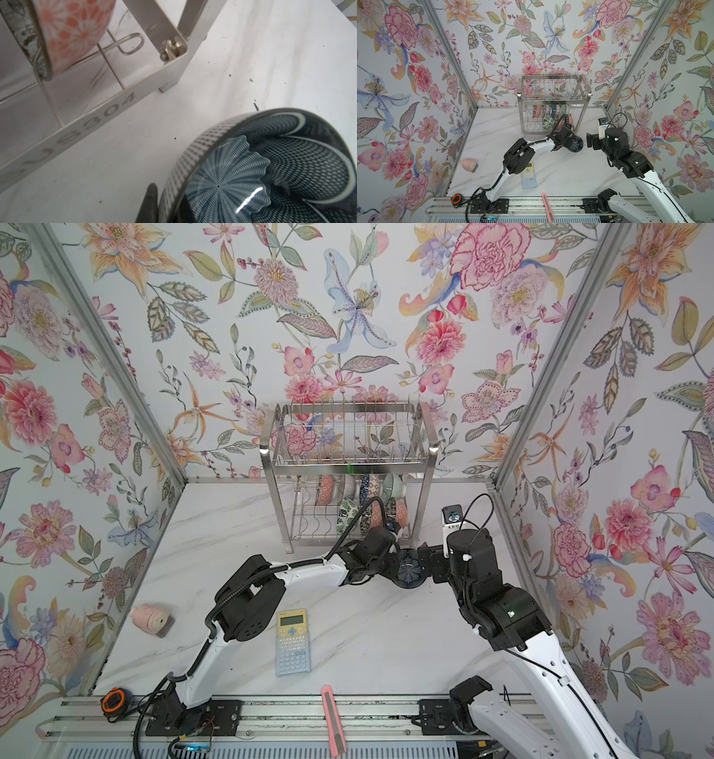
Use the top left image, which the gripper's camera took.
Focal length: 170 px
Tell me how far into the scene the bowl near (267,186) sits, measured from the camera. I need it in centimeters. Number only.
13.3

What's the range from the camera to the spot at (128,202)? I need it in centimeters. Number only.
12.4

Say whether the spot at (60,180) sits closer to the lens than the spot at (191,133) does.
Yes

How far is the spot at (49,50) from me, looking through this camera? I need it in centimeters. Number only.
5.2

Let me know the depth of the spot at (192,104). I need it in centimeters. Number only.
15.8

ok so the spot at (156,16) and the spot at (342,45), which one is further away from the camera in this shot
spot at (342,45)

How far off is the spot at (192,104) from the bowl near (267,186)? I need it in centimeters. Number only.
8.0

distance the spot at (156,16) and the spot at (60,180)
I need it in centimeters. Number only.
12.0

